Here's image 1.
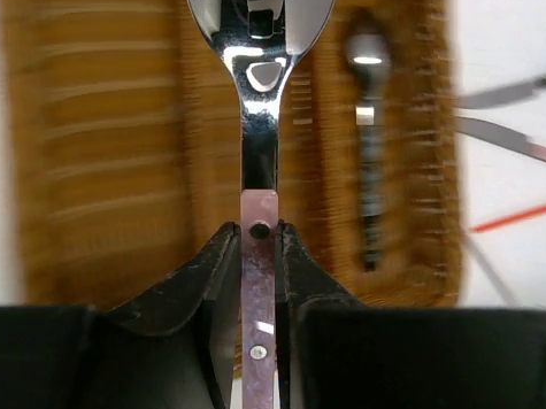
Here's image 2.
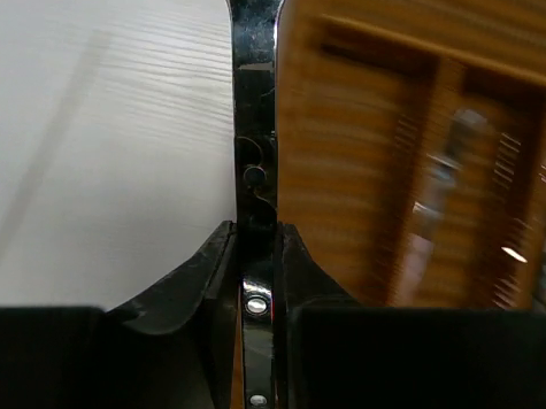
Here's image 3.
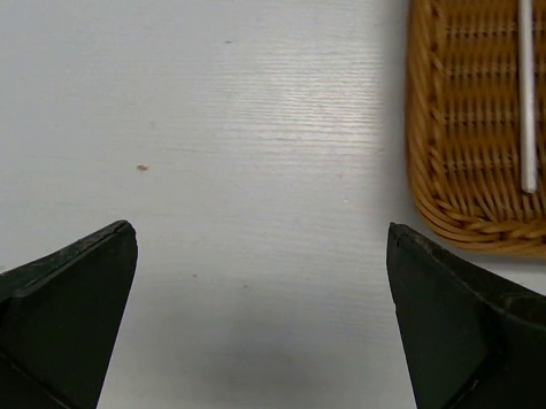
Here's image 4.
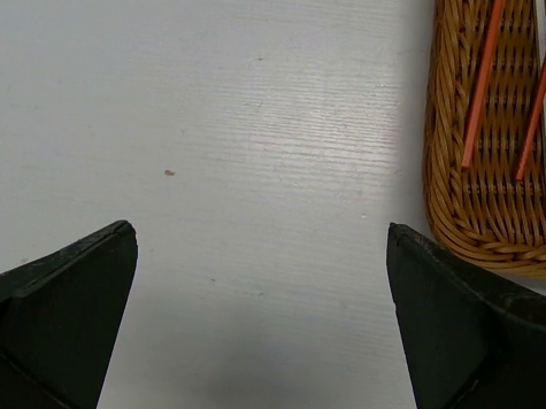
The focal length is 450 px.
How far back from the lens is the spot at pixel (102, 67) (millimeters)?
That's 320 mm.
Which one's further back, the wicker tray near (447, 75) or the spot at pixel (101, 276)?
The wicker tray near (447, 75), by depth.
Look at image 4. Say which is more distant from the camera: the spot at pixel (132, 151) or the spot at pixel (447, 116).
The spot at pixel (132, 151) sits farther back.
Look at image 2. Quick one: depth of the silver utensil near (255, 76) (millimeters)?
Its depth is about 109 mm.
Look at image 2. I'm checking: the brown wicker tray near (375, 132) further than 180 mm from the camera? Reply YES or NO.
YES
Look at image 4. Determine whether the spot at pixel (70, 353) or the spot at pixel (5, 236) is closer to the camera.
The spot at pixel (70, 353) is closer to the camera.
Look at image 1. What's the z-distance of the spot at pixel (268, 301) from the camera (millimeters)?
That's 148 mm.
